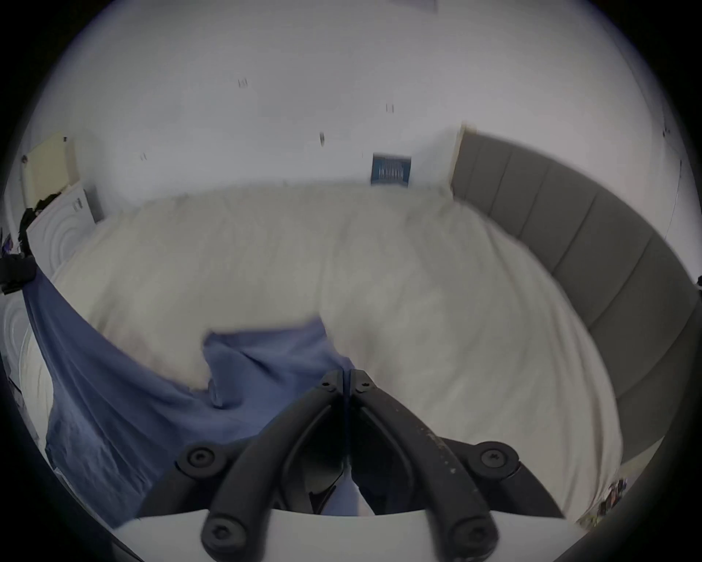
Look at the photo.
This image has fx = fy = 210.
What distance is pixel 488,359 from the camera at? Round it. 24 cm
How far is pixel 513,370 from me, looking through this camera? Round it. 22 cm
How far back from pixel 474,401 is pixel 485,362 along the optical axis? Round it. 4 cm
